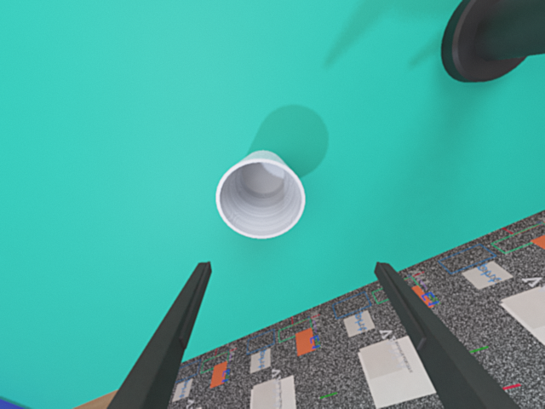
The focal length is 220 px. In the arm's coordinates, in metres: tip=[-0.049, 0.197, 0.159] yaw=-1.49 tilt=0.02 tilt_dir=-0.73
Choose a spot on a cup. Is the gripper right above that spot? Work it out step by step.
Cup: pixel (261, 196)
Spot straight below the gripper: (279, 161)
Gap right in the image ≈ -0.024 m
Gap up in the image ≈ -0.054 m
Image right, in the arm's axes = (cos(yaw), sin(yaw)) = (cos(-1.49), sin(-1.49)) = (0.081, -0.997)
Image up, in the arm's axes = (-sin(yaw), cos(yaw)) = (0.997, 0.081)
Move = gap right × image right + gap up × image up = -0.024 × (0.081, -0.997) + (-0.054) × (0.997, 0.081) = (-0.056, 0.020) m
Target = tip + move = (-0.049, 0.197) + (-0.056, 0.020) = (-0.105, 0.217) m
Length of the move = √((-0.056)² + 0.020²) = 0.059 m
Lined up (within 0.02 m)? 0.059 ≥ 0.02, so no
